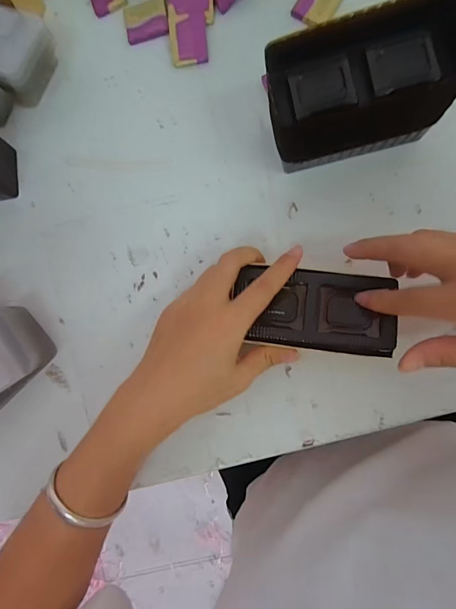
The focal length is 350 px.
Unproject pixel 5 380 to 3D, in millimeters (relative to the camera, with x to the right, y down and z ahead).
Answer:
(-176, 60, 280)

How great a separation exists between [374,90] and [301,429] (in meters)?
0.241

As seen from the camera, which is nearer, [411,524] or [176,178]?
[411,524]

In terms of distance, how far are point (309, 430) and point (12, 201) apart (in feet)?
1.088

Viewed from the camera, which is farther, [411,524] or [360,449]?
[360,449]

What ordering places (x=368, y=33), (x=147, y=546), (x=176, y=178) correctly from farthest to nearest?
1. (x=147, y=546)
2. (x=176, y=178)
3. (x=368, y=33)

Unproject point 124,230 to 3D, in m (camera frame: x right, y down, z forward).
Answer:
(-0.091, -0.065, 0.310)

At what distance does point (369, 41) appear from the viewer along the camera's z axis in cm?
21.6

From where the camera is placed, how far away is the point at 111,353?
1.007ft

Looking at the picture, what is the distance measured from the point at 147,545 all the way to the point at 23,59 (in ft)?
3.876

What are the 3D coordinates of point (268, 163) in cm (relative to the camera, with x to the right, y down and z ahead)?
(3.4, -11.7, 29.2)

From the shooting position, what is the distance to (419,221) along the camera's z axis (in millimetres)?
272

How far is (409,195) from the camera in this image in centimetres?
27.4

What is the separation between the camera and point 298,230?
28.7 centimetres

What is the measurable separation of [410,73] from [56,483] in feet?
1.141

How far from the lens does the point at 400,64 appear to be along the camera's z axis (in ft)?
0.709

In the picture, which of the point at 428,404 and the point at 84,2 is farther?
the point at 84,2

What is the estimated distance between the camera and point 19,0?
0.306 metres

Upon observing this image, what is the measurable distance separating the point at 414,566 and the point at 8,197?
40.9 cm

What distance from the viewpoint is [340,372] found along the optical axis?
0.904 feet

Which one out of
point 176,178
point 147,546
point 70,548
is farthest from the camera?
point 147,546

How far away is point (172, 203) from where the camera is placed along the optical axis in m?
0.305

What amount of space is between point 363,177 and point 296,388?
6.94 inches
